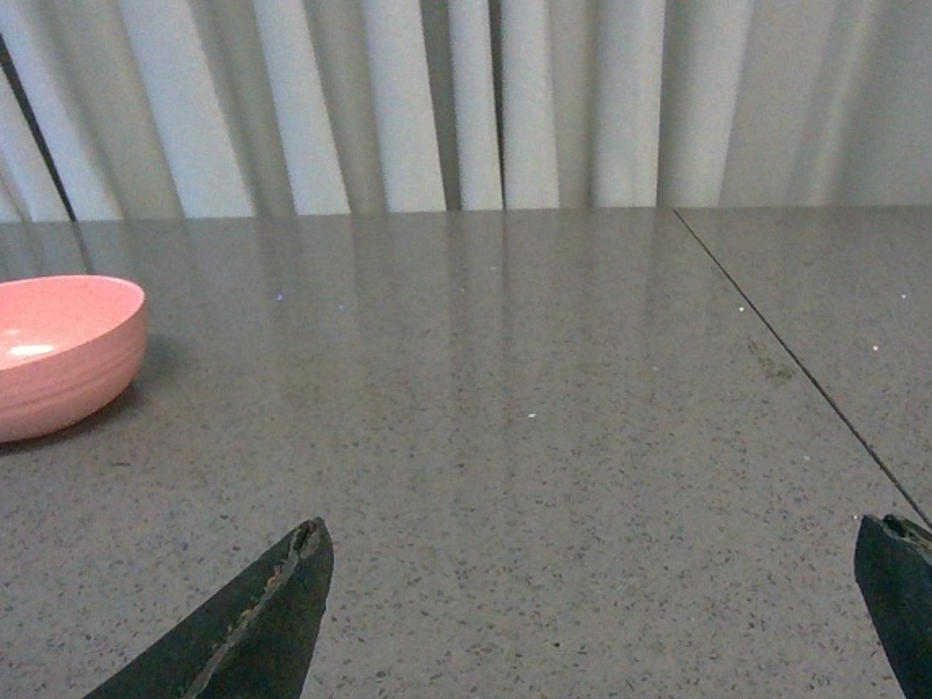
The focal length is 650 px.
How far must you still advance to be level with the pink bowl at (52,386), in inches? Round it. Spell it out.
Eight inches.

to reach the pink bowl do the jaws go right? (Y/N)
N.

